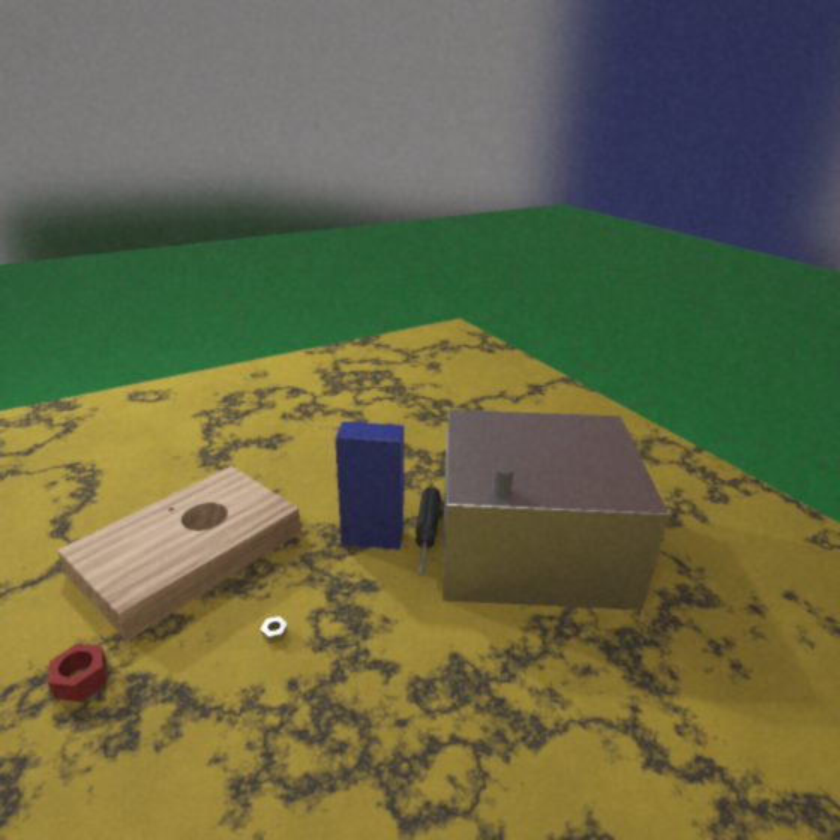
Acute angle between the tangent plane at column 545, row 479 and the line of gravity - 90°
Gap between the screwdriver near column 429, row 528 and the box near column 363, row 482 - 1.0 cm
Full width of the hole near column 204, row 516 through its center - 3.1 cm
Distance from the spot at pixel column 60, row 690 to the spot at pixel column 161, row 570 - 8.1 cm
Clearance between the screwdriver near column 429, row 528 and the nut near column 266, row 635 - 8.9 cm
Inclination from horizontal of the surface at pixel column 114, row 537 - 0°
